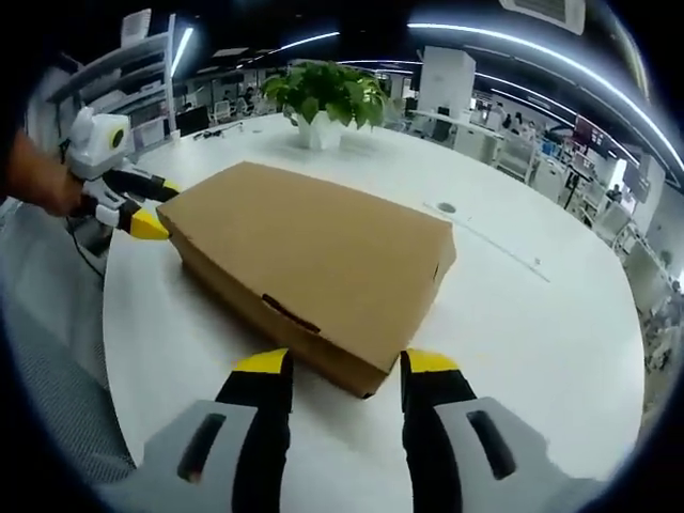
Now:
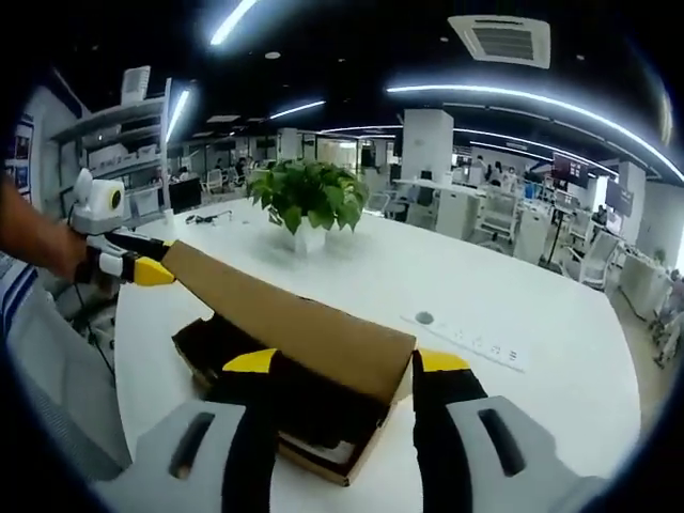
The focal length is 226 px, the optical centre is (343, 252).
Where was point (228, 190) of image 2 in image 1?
[235, 120]
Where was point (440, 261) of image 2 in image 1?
[460, 171]
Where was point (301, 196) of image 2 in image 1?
[319, 89]
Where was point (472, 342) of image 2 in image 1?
[498, 239]
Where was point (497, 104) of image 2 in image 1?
[523, 56]
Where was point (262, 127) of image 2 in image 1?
[272, 59]
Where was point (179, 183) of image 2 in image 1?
[185, 112]
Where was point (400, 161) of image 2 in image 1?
[416, 96]
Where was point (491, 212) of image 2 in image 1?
[507, 154]
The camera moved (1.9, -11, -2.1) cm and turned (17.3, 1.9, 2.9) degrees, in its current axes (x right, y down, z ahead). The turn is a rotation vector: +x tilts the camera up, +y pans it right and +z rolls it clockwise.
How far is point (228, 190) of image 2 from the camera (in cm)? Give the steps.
In image 1: (235, 120)
Lens distortion: too large to triangulate
Depth by eye ≈ 569.7 cm
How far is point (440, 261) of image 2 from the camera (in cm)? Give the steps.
In image 1: (460, 171)
Lens distortion: too large to triangulate
Depth by eye ≈ 69.6 cm
